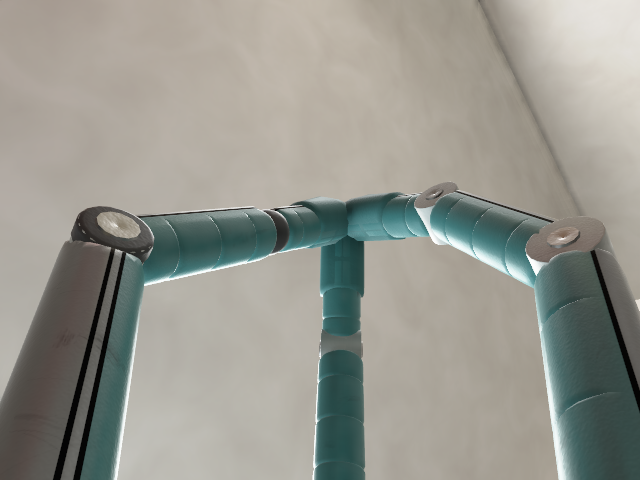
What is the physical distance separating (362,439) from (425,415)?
2693 mm

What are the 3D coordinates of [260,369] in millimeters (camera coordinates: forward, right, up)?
(2086, -244, -532)

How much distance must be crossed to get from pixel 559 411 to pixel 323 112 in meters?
2.68

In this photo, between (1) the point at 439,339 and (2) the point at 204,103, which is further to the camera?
(1) the point at 439,339

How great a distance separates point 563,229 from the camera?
0.10 metres

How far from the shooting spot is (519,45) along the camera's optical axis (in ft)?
13.31

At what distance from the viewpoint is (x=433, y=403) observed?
8.851 feet

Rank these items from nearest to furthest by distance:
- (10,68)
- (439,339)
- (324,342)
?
(324,342) → (10,68) → (439,339)

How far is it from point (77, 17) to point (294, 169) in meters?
1.08

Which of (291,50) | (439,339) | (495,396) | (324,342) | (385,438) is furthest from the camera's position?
(495,396)

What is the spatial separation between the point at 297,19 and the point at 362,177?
2.964 feet

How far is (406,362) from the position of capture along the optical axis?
2637 millimetres

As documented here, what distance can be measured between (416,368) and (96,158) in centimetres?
183.7

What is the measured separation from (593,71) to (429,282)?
2.28m

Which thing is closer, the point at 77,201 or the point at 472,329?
the point at 77,201

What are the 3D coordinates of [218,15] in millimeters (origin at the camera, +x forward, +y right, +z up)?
(2360, -472, 1043)

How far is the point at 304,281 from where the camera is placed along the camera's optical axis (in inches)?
91.81

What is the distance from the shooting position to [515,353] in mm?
3296

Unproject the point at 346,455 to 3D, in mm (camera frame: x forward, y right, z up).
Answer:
(136, 7, -58)

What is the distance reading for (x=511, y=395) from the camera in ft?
10.38

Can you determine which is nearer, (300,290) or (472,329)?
(300,290)

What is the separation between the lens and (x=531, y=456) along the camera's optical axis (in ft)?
10.35

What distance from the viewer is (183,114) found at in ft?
6.97
